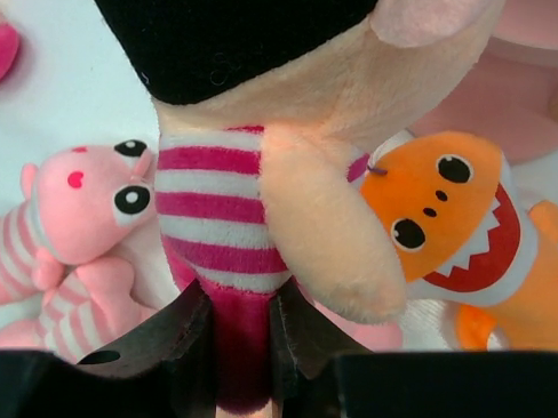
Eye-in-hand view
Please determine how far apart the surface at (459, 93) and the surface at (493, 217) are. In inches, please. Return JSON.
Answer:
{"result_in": 5.3}
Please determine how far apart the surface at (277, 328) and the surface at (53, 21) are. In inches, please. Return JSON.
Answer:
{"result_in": 21.9}
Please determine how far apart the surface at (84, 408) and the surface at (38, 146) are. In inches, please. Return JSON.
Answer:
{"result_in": 20.4}
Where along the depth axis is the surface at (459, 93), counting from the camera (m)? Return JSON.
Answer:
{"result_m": 0.370}
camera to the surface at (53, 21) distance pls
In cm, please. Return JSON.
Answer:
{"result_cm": 51.5}
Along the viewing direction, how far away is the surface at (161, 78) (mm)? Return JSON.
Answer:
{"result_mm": 101}
